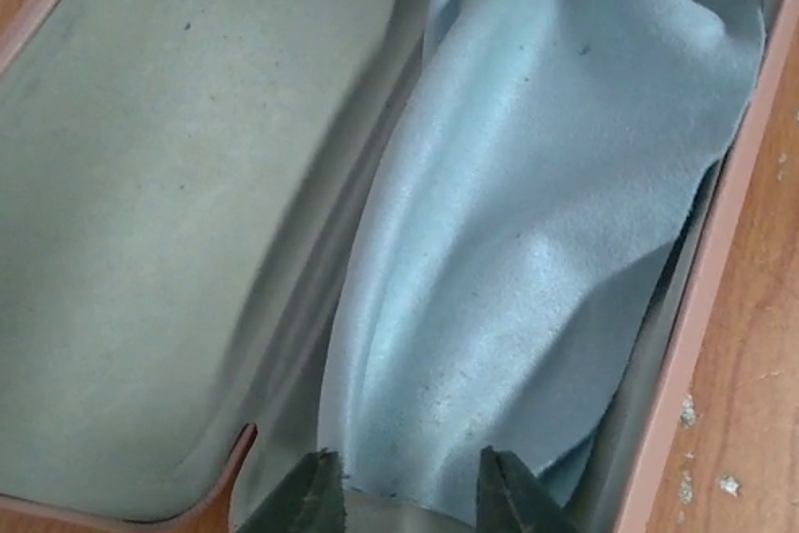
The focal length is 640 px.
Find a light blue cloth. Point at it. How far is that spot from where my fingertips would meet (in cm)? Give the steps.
Where the fingertips would meet: at (409, 493), depth ≈ 9.5 cm
Light blue cloth: at (589, 77), depth ≈ 13.1 cm
Forward = object depth - fingertip depth = 13.1 - 9.5 = 3.6 cm
Right of the fingertips ≈ 3.8 cm
Down from the fingertips ≈ -7.2 cm
Straight-line distance = √(forward² + right² + down²) = √(3.6² + 3.8² + (-7.2)²) = 8.9 cm
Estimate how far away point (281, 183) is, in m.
0.150
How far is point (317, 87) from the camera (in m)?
0.157
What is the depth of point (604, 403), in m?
0.112
